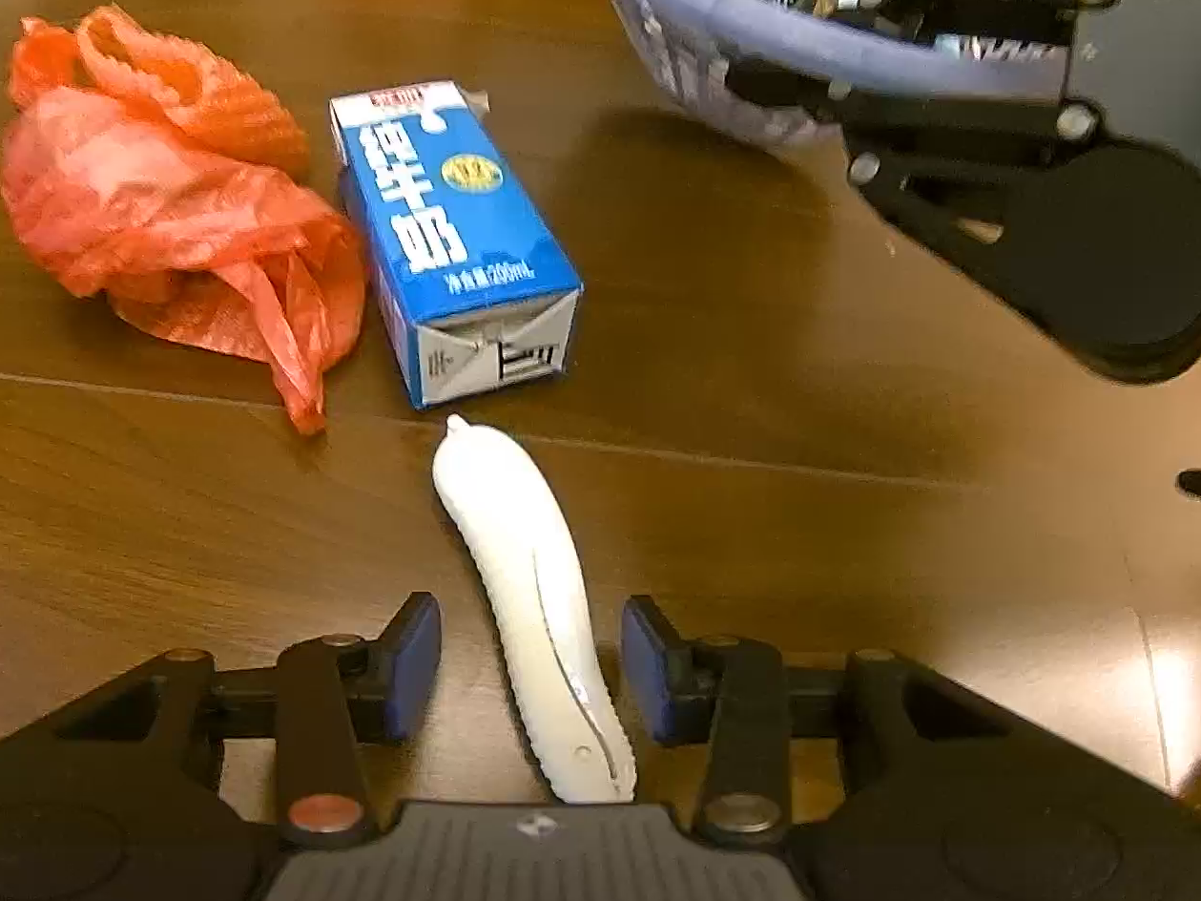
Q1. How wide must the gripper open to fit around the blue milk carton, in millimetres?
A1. About 51 millimetres across.

